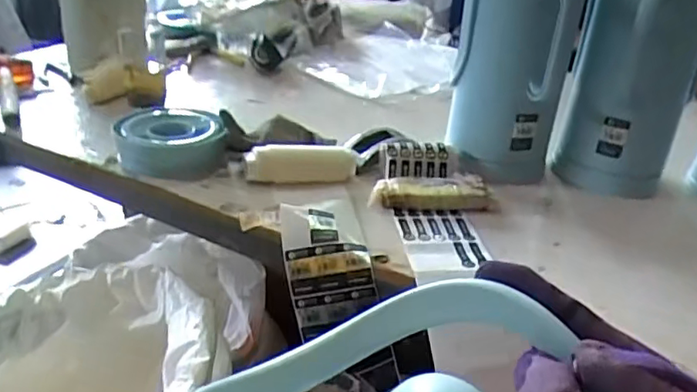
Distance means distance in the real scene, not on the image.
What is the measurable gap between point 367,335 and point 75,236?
162.6 cm

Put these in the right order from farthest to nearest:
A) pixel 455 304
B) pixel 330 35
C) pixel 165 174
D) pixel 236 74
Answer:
pixel 330 35 → pixel 236 74 → pixel 165 174 → pixel 455 304

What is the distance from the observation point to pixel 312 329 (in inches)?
26.54

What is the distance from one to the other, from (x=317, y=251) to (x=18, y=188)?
1.535 meters

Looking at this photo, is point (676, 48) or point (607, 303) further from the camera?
point (676, 48)

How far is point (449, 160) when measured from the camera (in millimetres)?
825

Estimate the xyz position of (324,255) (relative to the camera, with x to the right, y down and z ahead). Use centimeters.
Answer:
(-2.7, 6.8, 66.3)

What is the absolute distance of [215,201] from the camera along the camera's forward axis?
29.09 inches

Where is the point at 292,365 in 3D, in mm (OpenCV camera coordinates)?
(-29, 87, 299)

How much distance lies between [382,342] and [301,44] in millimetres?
1078

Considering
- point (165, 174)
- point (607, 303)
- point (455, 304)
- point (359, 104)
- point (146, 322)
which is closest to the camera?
point (455, 304)

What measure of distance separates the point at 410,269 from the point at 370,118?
613mm

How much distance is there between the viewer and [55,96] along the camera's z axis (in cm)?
106.9

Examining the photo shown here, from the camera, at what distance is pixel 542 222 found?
753 millimetres

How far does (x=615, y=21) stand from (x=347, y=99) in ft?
1.770

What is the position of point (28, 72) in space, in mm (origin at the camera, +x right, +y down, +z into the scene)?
(-574, -222, 1048)

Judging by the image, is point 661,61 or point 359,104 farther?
point 359,104

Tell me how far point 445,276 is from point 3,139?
2.207 ft

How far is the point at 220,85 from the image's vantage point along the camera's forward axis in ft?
3.940

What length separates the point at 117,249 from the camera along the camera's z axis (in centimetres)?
113.1

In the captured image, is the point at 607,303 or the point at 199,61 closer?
the point at 607,303

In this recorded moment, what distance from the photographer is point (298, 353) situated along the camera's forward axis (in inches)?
11.90

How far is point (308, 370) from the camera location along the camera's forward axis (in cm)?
30.2
